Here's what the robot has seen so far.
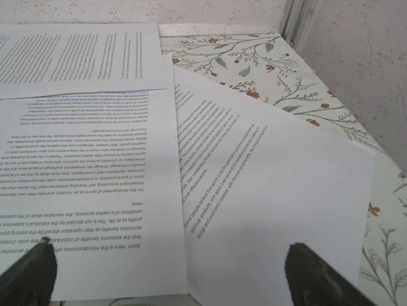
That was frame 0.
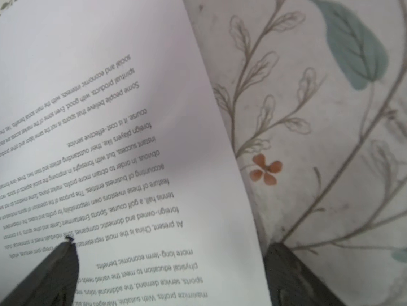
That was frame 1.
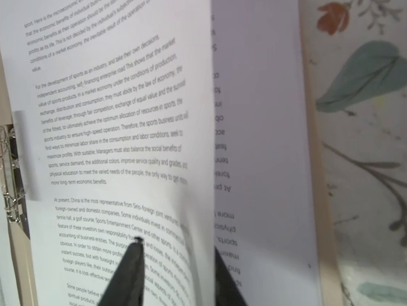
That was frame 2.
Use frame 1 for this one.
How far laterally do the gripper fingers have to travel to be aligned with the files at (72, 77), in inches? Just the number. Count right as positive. -2.1
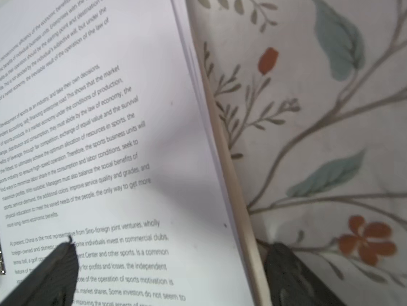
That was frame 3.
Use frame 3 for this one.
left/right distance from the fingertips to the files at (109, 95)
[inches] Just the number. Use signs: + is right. -1.3
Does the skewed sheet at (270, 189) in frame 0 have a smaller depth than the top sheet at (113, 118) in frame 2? no
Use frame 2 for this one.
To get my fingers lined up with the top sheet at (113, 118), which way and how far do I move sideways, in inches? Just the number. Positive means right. -1.4
